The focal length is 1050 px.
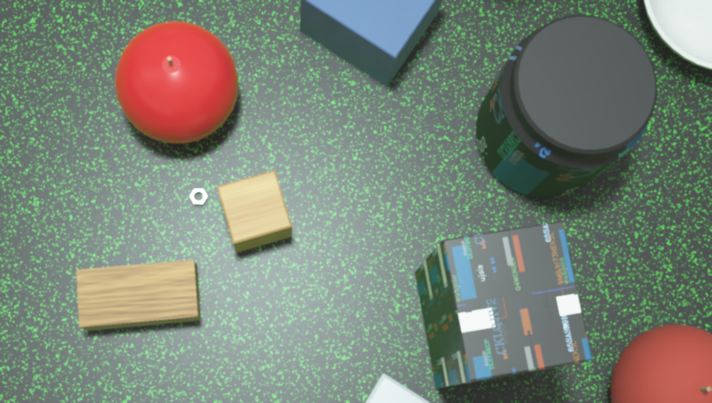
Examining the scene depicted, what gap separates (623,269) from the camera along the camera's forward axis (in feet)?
2.216

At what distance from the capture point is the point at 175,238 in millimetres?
661

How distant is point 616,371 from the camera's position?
623mm

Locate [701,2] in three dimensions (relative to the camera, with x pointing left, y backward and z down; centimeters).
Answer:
(-23.4, -71.2, -13.5)

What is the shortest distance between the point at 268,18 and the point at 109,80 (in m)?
0.111

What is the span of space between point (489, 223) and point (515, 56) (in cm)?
12.2

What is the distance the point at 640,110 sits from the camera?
1.911ft

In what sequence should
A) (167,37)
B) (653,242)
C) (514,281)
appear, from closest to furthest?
(514,281), (167,37), (653,242)

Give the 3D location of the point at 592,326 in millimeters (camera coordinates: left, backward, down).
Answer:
(-150, -667, 79)

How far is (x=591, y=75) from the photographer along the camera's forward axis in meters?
0.585

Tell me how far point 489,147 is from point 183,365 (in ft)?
0.761

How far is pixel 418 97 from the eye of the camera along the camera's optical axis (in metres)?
0.690

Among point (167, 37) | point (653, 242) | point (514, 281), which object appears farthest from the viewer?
point (653, 242)

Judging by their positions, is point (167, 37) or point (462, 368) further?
point (167, 37)

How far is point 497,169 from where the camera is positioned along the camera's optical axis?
66.3 cm

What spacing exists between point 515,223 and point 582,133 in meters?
0.114

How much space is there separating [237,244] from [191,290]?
3.8 cm

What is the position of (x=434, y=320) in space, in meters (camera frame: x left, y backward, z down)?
(-0.046, -0.614, 0.069)

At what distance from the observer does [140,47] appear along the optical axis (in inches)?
24.39

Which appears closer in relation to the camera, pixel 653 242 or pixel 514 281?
pixel 514 281

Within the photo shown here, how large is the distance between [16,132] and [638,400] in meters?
0.415

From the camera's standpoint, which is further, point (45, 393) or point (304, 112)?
point (304, 112)

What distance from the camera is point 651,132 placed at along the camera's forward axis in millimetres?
696
